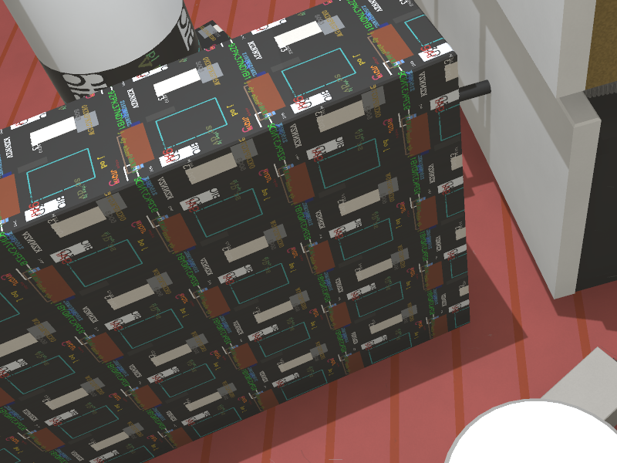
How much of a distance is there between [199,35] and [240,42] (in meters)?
0.30

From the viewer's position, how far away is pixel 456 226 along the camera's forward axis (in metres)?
0.38

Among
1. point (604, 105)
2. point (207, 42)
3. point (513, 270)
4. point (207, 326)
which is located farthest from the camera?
point (207, 42)

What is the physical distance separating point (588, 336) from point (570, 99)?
0.16 m

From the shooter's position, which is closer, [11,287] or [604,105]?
[11,287]

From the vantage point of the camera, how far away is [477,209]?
505mm

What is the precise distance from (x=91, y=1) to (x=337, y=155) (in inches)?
6.20

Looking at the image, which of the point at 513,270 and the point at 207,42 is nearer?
the point at 513,270

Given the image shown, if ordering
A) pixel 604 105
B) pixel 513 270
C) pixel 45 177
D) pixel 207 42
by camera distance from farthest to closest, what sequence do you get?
1. pixel 207 42
2. pixel 604 105
3. pixel 513 270
4. pixel 45 177

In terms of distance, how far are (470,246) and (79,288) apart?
259mm

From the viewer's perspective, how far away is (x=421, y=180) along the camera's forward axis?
34.5 centimetres

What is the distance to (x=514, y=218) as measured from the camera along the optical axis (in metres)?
0.49

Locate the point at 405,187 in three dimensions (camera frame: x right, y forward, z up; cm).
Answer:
(4.3, 34.4, 1.9)

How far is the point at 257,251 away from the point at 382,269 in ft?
0.24

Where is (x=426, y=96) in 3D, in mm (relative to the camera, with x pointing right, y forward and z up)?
(47, 307, 53)

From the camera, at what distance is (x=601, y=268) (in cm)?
42.5

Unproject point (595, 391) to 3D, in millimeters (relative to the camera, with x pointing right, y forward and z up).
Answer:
(144, 390, -80)

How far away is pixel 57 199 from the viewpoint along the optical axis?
0.950 ft

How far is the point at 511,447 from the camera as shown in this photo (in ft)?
0.94

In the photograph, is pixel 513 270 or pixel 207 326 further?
pixel 513 270

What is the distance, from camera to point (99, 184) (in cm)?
29.0

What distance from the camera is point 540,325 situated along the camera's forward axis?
17.64 inches

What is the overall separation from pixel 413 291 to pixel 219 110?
0.525ft
